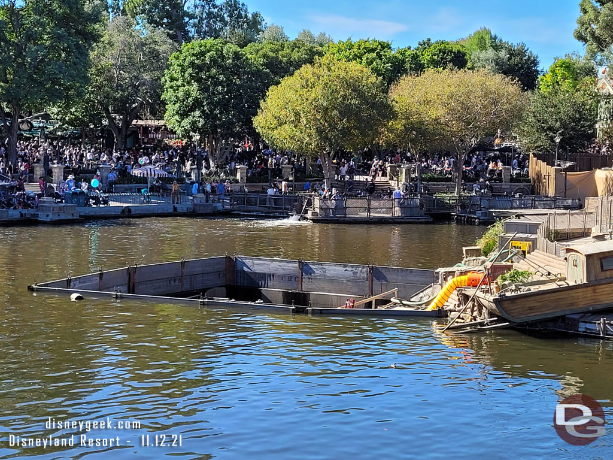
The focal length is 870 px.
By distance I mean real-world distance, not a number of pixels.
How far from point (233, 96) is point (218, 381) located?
48.9m

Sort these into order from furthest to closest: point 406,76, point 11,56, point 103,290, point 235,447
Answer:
point 406,76, point 11,56, point 103,290, point 235,447

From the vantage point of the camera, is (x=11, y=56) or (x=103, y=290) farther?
(x=11, y=56)

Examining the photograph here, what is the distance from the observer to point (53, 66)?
187ft

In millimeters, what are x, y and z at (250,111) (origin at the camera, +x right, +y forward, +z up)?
(-4336, 67312, 9205)

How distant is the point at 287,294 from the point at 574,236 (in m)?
11.2

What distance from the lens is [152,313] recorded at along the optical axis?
2620 cm

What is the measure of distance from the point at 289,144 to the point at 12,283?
94.6 ft

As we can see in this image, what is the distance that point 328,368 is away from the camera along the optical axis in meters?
20.8

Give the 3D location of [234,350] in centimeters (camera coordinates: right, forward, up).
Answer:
(-184, 2239, -309)

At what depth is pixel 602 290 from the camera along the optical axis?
2406cm

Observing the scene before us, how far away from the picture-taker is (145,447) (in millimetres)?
15672

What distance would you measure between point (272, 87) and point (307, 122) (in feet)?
19.8

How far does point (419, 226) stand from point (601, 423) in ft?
117

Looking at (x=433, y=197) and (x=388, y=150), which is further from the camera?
(x=388, y=150)

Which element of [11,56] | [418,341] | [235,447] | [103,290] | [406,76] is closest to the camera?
[235,447]

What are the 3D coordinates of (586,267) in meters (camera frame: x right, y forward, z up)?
(7.73, 24.00, -1.03)

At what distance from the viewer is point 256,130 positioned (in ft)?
216

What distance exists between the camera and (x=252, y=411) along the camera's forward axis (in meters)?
17.6

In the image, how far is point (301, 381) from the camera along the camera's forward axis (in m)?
19.8

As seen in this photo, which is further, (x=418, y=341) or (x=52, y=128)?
(x=52, y=128)

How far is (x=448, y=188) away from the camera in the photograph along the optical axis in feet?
210

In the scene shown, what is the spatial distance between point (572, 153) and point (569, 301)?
4521cm
